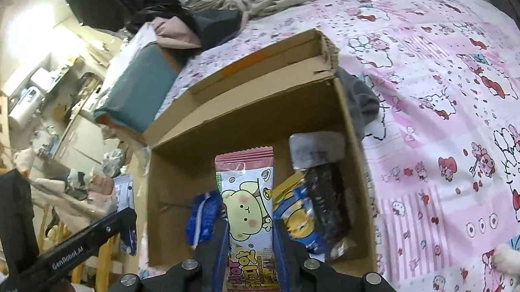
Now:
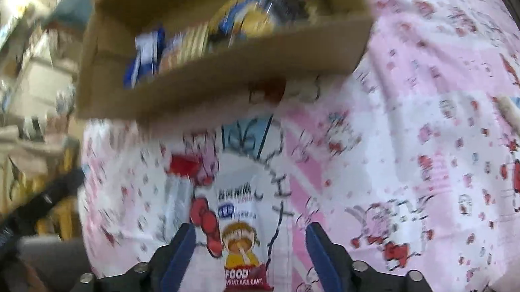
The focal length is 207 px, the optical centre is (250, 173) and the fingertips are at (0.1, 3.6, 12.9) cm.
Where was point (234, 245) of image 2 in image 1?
out of view
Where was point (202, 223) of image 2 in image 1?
out of view
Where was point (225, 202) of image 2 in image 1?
out of view
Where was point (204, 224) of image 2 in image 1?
out of view
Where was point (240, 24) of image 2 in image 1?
[287, 220]
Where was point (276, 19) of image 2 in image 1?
[315, 220]
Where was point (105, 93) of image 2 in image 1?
[172, 248]
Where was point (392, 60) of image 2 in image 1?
[404, 243]
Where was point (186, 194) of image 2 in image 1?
out of view
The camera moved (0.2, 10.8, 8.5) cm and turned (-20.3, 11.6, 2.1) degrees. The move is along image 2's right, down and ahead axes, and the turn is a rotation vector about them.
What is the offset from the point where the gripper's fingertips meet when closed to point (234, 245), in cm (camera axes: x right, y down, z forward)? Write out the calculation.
Same point in image 1: out of view, so can't triangulate
Depth by eye ≈ 15.8 cm
Right of the camera ≈ -1.3 cm
Down from the camera ≈ 5.8 cm
Offset = (right, down, depth) - fingertips = (-1.3, 5.8, 15.8) - (0.1, 3.6, 12.9) = (-1.4, 2.2, 2.9) cm
Between the fingers? no
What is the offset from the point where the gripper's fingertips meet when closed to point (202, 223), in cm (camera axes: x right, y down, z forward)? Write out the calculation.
Same point in image 1: out of view, so can't triangulate
Depth by eye ≈ 18.7 cm
Right of the camera ≈ -4.5 cm
Down from the camera ≈ 4.7 cm
Offset = (right, down, depth) - fingertips = (-4.5, 4.7, 18.7) - (0.1, 3.6, 12.9) = (-4.6, 1.1, 5.8) cm
Between the fingers? no
